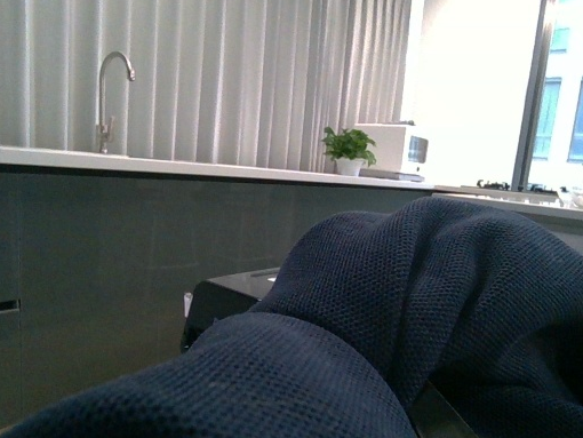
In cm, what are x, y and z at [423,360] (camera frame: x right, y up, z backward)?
(2.2, -2.4, -7.4)

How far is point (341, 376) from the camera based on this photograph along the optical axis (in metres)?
0.066

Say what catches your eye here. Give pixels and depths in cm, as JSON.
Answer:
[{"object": "clothes", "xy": [319, 422], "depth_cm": 5.7}]

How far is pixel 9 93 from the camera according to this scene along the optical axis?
177.4 cm

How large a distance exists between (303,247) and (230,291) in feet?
1.248

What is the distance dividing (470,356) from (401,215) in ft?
0.101

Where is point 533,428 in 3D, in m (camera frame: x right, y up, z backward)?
(0.045, -0.039, -0.080)

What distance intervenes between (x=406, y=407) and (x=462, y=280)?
2.5cm

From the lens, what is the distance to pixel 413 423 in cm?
7.0

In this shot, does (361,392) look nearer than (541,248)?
Yes

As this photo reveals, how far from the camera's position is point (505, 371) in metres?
0.083

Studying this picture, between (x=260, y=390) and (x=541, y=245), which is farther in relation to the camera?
(x=541, y=245)

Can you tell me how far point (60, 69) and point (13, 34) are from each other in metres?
0.195

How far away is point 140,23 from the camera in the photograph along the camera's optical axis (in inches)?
85.58

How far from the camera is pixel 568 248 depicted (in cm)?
8.9

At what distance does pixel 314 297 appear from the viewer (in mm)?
82

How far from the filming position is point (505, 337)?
81 mm

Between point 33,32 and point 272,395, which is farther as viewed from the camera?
point 33,32
